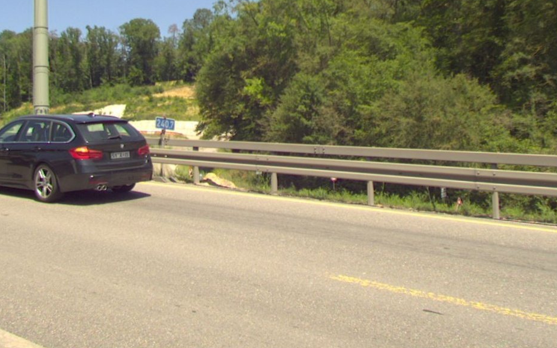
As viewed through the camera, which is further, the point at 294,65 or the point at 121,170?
the point at 294,65

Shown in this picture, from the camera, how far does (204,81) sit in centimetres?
7321

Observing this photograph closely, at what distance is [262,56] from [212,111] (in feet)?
30.6

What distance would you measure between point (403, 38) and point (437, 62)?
460cm

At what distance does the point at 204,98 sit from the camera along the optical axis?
241ft

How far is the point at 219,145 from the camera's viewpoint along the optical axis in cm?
1216

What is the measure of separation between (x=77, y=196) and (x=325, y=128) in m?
42.0

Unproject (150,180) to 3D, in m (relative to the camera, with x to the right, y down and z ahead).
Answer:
(-1.86, 0.09, 8.67)

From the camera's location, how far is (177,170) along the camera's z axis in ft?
29.9

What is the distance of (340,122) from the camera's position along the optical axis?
4983 cm

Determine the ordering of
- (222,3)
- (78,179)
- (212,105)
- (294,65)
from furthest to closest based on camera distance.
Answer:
(212,105), (222,3), (294,65), (78,179)

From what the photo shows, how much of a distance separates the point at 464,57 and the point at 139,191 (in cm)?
5525

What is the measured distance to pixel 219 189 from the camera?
40.2 feet

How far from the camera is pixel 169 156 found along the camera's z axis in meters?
8.99

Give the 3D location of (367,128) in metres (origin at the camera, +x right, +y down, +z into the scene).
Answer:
(6.73, -3.42, 46.77)

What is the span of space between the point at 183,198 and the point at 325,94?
4257 centimetres

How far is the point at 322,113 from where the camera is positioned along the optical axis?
166 feet

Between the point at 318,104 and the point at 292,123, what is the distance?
323 centimetres

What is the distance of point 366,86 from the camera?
154ft

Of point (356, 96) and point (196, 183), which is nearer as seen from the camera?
point (196, 183)

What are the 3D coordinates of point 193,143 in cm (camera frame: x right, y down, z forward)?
(-134, -46, 940)

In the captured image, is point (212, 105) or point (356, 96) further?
point (212, 105)

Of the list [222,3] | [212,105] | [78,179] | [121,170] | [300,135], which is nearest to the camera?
[121,170]
